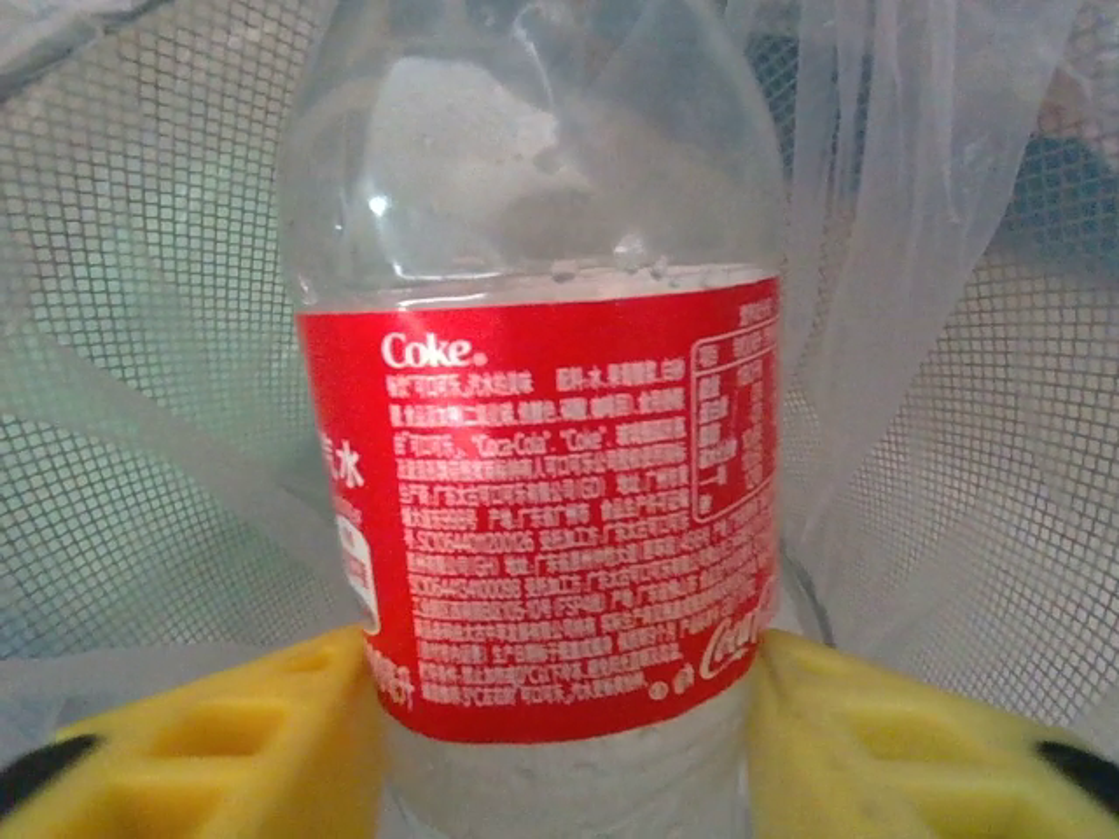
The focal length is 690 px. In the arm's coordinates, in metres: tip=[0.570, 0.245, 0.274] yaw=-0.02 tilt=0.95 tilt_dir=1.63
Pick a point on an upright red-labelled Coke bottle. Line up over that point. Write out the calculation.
Upright red-labelled Coke bottle: pixel (532, 472)
Where the gripper would land: (566, 665)
Offset right in the image ≈ 0.001 m
Offset up in the image ≈ 0.015 m
Image right, in the arm's axes = (cos(yaw), sin(yaw)) = (cos(-0.02), sin(-0.02)) = (1.000, -0.020)
Image up, in the arm's axes = (-sin(yaw), cos(yaw)) = (0.020, 1.000)
Move = offset right * image right + offset up * image up = 0.001 * (1.000, -0.020) + 0.015 * (0.020, 1.000) = (0.001, 0.015) m
New position = tip + move = (0.570, 0.245) + (0.001, 0.015) = (0.571, 0.260) m
Length of the move = sqrt(0.001^2 + 0.015^2) = 0.015 m
Already lined up (within 0.02 m)? 0.015 < 0.02, so yes
